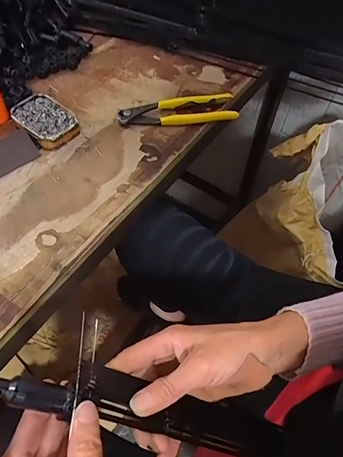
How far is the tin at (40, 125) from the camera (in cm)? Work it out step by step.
Opposite edges: (24, 98), (67, 142)
Actual size parallel to the image plane: about 8.1 cm
Size in the image = sqrt((67 - 24)^2 + (142 - 98)^2) = 62 px
Focal length: about 350 px
Depth = focal length * actual size / size in the image = 350 * 8.1 / 62 = 45.7 cm
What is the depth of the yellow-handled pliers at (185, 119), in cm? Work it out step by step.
Opposite edges: (119, 121), (236, 111)
Actual size parallel to the image plane: about 16.4 cm
Size in the image = sqrt((236 - 119)^2 + (121 - 111)^2) = 117 px
Depth = focal length * actual size / size in the image = 350 * 16.4 / 117 = 49.1 cm
